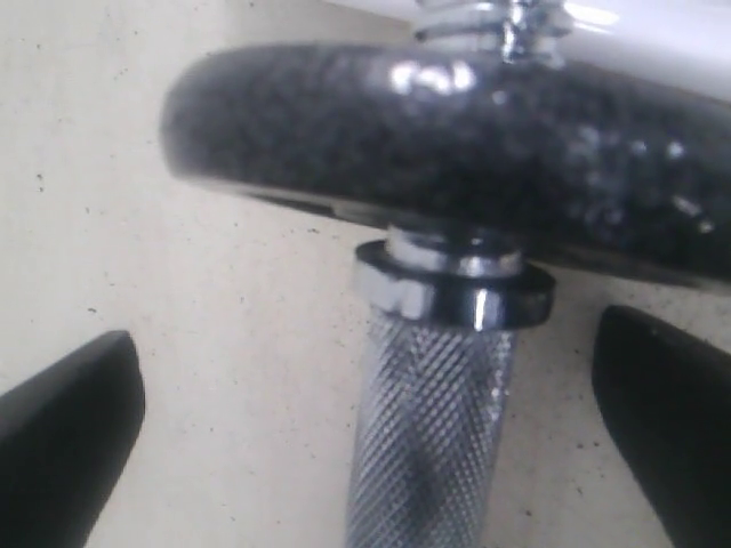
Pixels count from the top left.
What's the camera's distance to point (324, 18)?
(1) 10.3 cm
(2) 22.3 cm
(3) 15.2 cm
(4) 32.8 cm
3

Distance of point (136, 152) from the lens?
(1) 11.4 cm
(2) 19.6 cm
2

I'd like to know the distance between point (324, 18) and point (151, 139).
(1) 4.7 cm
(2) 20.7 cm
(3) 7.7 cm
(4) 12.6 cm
3

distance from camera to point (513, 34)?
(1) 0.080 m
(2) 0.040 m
1

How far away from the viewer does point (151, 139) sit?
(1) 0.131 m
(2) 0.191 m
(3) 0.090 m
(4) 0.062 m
2

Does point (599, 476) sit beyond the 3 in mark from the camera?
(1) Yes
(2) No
1

